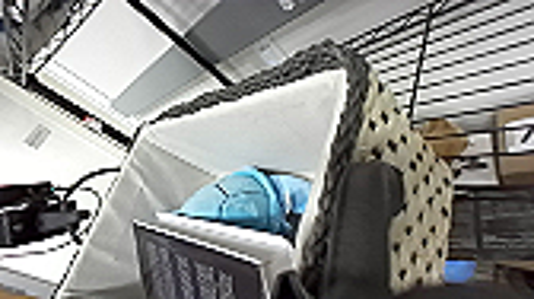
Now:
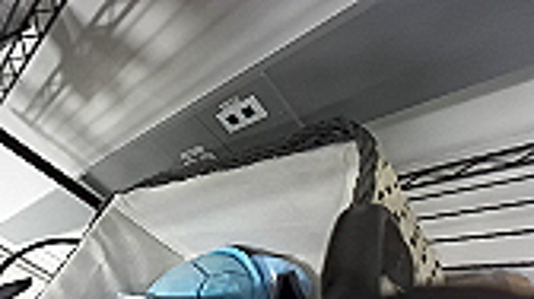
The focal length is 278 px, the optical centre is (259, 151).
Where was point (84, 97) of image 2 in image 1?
out of view
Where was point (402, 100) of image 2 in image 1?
out of view
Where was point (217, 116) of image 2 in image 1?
out of view
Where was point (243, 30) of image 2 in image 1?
out of view
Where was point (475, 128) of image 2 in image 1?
out of view
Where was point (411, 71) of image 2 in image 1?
out of view
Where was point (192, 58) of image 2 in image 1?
out of view
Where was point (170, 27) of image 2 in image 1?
out of view
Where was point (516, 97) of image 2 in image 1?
out of view
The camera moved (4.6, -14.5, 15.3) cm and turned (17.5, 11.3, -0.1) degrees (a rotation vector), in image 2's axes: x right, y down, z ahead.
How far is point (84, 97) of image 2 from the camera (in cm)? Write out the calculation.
In image 1: out of view, so can't triangulate
Estimated depth ≈ 49.9 cm
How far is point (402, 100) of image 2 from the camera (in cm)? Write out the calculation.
In image 1: out of view, so can't triangulate
Estimated depth ≈ 29.0 cm
